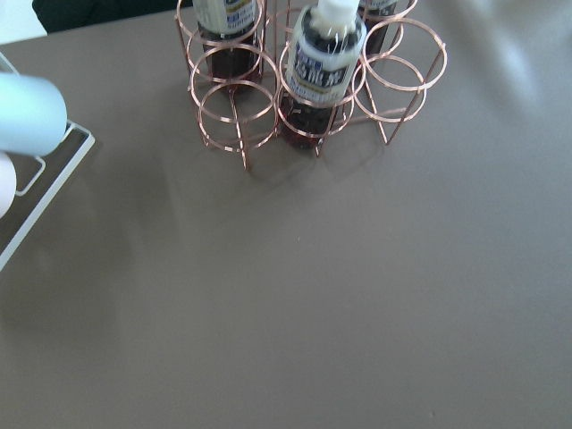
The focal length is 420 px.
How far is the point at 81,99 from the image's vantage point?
0.469 meters

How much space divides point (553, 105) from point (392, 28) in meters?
0.219

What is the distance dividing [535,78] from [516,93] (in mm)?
37

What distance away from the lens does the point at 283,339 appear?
16.47 inches

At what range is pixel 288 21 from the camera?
0.499 m

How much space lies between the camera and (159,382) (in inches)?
15.78

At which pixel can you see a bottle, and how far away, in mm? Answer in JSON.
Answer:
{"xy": [326, 63], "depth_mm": 330}

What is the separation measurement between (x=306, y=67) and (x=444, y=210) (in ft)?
0.761

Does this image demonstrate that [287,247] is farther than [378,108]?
No

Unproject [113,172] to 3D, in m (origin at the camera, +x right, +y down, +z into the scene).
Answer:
(-0.188, -0.049, 0.451)

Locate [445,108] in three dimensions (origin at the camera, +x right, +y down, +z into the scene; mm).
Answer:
(190, -129, 496)

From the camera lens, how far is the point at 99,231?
0.434 meters

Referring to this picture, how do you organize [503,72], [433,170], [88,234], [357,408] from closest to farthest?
[357,408]
[88,234]
[433,170]
[503,72]

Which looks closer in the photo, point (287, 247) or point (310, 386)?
point (310, 386)

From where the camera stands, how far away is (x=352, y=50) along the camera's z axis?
327 millimetres

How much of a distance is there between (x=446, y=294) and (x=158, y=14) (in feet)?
1.537

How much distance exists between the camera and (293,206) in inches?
17.88

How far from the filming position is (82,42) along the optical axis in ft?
1.608
